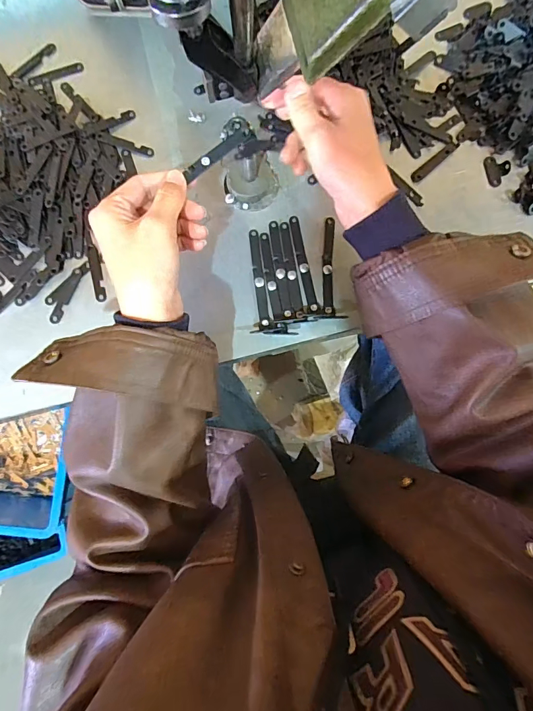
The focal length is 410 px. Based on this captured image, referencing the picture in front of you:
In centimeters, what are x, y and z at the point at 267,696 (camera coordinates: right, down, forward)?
(0.0, 14.3, 17.1)

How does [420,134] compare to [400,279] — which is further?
[420,134]

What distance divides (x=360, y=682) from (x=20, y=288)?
1.233 feet

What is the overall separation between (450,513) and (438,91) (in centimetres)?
37.3

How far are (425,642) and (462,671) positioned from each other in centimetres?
1.8

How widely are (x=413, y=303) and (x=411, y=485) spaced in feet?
0.426

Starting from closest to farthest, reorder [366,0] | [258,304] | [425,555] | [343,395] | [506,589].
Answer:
[366,0]
[506,589]
[425,555]
[258,304]
[343,395]

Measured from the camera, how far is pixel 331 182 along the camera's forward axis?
277 mm

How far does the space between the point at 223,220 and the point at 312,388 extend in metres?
0.737

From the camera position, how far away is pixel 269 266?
14.28 inches

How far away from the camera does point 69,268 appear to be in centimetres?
36.0

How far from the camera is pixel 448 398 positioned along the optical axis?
0.959 ft

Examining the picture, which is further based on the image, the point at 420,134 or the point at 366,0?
the point at 420,134

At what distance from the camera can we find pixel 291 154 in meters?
0.315

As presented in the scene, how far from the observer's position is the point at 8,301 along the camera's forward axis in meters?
0.358

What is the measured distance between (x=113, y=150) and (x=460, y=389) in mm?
355

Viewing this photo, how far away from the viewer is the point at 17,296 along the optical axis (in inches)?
14.10

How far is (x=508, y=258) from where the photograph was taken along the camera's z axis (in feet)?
0.825

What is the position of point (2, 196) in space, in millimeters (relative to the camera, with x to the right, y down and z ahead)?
(-231, -139, 357)

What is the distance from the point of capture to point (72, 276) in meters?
0.359

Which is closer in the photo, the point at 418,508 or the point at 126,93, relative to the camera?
the point at 418,508

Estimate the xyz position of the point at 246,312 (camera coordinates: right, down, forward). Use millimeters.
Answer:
(-18, -38, 359)

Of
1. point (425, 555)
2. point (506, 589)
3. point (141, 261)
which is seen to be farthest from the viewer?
point (141, 261)
